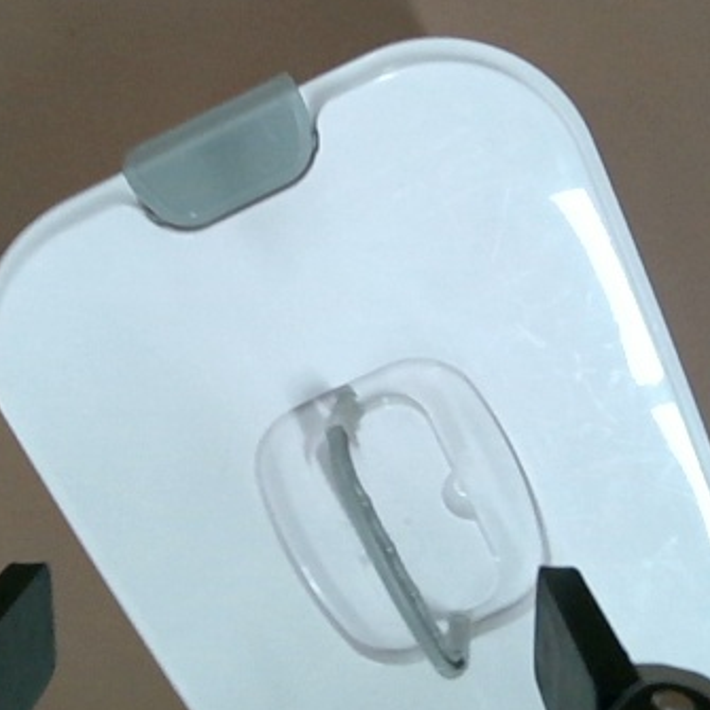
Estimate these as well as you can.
(1) What is the Euclidean distance from the gripper fingertips to the lid at (172, 378)? Report lengths in cm. Return JSON.
Solution: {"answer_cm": 14.9}
